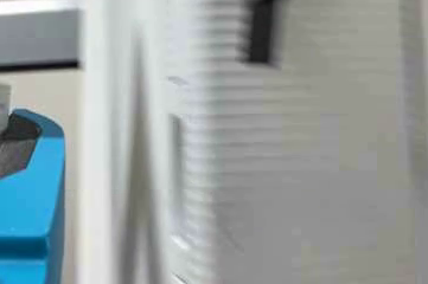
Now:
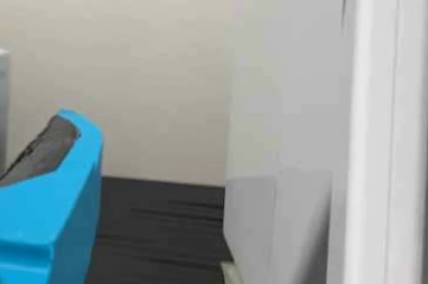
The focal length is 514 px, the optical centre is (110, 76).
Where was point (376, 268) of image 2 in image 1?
[99, 234]
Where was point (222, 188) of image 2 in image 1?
out of view
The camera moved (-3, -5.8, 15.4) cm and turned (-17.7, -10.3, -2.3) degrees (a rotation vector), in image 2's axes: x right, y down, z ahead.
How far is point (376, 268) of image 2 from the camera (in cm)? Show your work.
In image 1: (99, 234)
Lens distortion: too large to triangulate
Depth by eye ≈ 15.1 cm
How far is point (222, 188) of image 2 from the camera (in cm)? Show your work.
In image 1: out of view, so can't triangulate
Depth by eye ≈ 70.4 cm
